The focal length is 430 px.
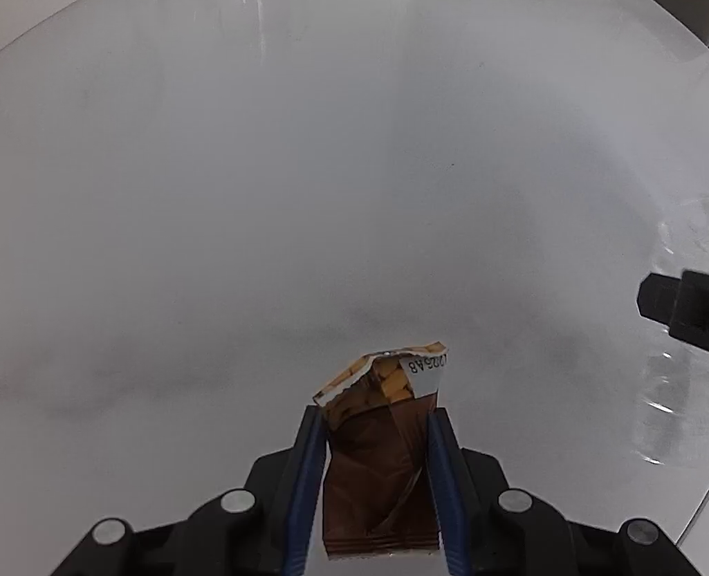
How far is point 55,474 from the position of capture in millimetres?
137

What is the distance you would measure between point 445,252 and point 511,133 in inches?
3.82

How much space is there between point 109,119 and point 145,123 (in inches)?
1.25

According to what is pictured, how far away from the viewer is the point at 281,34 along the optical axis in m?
0.259

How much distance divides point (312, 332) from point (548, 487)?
11.5 centimetres

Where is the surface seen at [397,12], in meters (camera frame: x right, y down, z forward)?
(0.030, -0.214, 0.279)

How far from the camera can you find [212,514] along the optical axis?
0.233 feet

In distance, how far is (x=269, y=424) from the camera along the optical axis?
153 mm

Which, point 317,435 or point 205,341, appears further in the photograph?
point 205,341

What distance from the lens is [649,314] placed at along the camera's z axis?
5.38 inches

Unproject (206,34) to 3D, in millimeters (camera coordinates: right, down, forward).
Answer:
(-110, -190, 262)

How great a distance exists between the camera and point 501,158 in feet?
0.701

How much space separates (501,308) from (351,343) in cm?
6.7

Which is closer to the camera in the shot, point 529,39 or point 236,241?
point 236,241

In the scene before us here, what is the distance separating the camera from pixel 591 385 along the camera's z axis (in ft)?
0.533

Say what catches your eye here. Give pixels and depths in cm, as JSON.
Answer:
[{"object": "brown snack wrapper", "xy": [381, 460], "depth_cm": 10.5}, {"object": "white table", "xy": [243, 183], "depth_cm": 20.0}]

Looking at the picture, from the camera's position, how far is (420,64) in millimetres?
247

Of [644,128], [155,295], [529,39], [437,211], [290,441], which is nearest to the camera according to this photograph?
[290,441]
